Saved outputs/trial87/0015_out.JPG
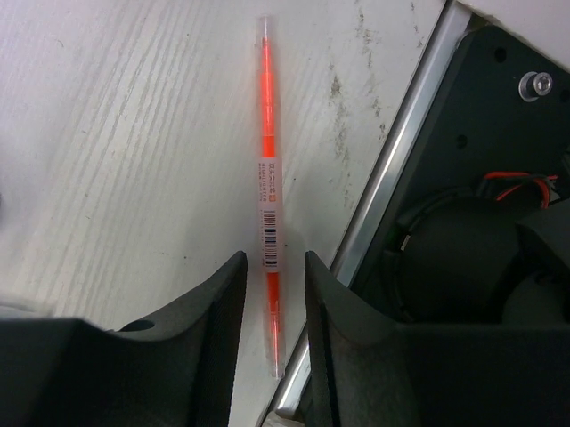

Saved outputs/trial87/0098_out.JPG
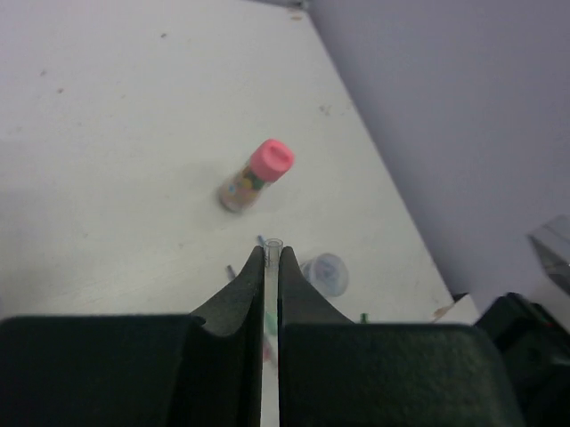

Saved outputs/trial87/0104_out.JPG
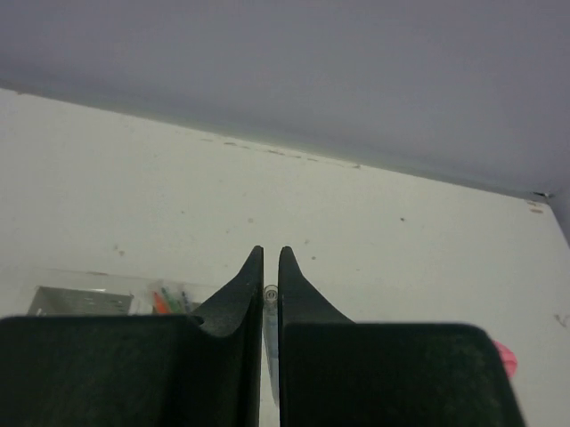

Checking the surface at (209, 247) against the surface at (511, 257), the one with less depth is the surface at (209, 247).
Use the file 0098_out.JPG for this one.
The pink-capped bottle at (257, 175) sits forty centimetres from the camera.
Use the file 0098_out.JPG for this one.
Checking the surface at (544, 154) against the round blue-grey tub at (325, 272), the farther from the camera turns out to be the surface at (544, 154).
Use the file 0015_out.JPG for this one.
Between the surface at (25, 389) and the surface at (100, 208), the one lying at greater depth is the surface at (100, 208).
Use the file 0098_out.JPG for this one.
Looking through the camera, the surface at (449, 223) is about sixty-nine centimetres away.
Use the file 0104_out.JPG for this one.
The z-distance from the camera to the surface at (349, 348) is four centimetres.
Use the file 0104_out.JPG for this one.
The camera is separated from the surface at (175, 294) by thirty centimetres.
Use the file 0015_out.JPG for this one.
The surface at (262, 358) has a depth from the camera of sixteen centimetres.
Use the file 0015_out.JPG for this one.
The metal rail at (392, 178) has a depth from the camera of sixteen centimetres.
